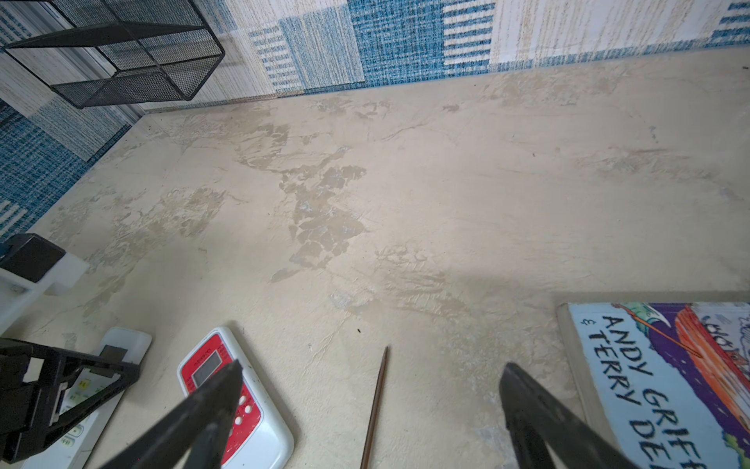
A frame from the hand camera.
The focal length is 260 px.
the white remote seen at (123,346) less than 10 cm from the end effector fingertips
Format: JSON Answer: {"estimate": false}
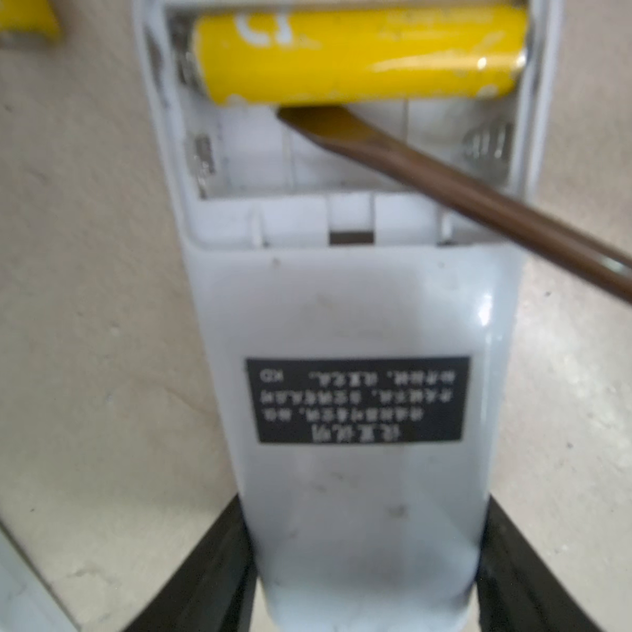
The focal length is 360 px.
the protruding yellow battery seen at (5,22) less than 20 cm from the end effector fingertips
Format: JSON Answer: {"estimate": true}
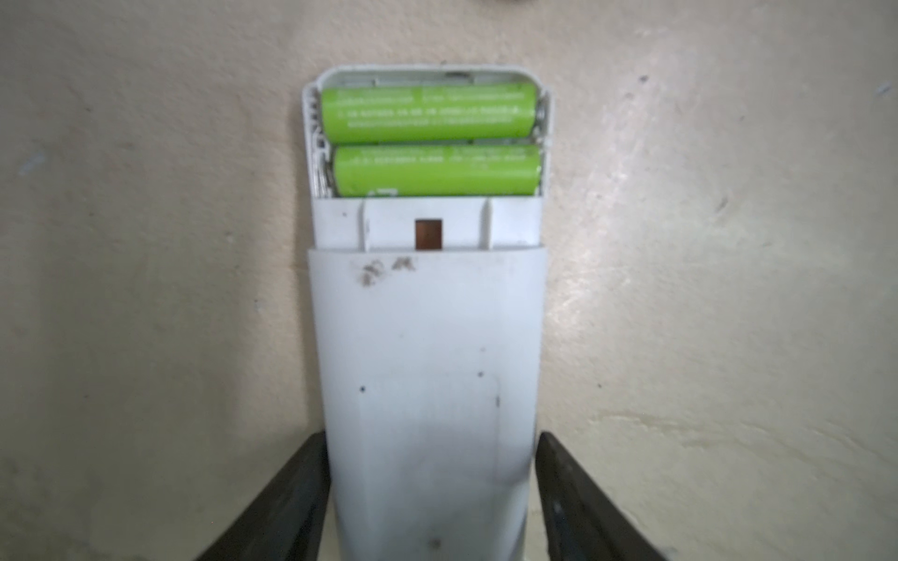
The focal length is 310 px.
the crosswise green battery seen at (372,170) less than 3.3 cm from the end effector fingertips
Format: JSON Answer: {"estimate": false}
